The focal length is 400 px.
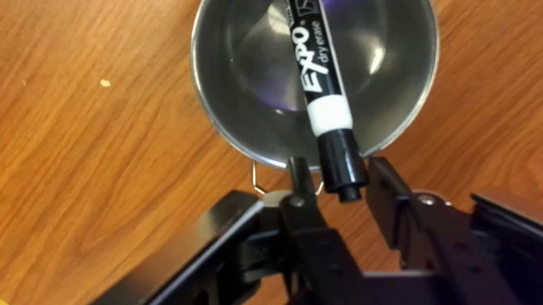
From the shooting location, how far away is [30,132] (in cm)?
24.3

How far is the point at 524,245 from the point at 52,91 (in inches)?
9.47

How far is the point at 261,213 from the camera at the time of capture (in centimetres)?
12.0

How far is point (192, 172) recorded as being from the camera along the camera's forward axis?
0.245 m

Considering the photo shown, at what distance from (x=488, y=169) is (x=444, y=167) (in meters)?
0.026

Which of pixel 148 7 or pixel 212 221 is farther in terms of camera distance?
pixel 148 7

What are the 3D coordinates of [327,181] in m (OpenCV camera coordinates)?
(0.021, 0.011, 0.149)

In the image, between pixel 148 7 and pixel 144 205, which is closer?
pixel 148 7

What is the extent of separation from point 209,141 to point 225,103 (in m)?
0.061

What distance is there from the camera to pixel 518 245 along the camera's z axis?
107mm

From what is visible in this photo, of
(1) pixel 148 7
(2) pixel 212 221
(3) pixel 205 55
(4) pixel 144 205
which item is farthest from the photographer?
(4) pixel 144 205

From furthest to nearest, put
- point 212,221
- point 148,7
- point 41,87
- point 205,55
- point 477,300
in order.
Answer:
point 41,87, point 148,7, point 205,55, point 212,221, point 477,300

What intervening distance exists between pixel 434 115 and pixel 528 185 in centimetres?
7.3

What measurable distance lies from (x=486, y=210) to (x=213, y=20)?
130 millimetres

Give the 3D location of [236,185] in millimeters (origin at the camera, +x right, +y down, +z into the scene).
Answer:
(-22, 21, 247)

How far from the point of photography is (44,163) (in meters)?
0.250

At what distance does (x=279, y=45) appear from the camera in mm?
214

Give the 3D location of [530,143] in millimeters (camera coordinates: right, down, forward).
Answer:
(147, -5, 225)

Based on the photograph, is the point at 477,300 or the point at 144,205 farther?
the point at 144,205

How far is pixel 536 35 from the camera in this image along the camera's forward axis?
204 millimetres

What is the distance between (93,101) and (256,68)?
0.324 ft

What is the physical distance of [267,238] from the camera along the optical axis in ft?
0.367

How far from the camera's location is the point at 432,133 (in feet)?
0.744
